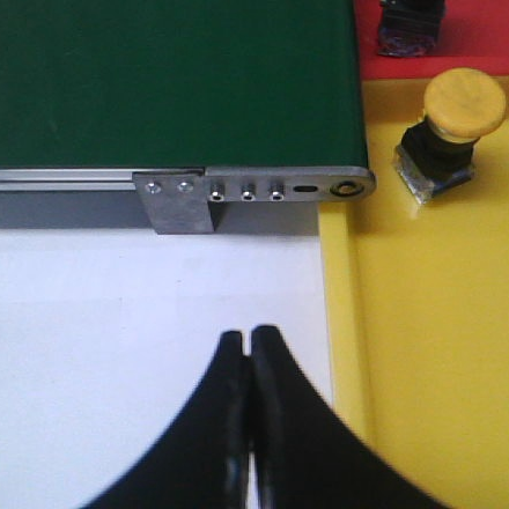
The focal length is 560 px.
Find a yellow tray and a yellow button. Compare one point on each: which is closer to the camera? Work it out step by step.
Yellow tray: at (473, 300), depth ≈ 30.8 cm
Yellow button: at (463, 98), depth ≈ 27.2 cm
Depths: 27.2 < 30.8
Answer: yellow button
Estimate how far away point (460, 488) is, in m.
0.269
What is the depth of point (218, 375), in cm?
9.3
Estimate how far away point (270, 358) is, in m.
0.098
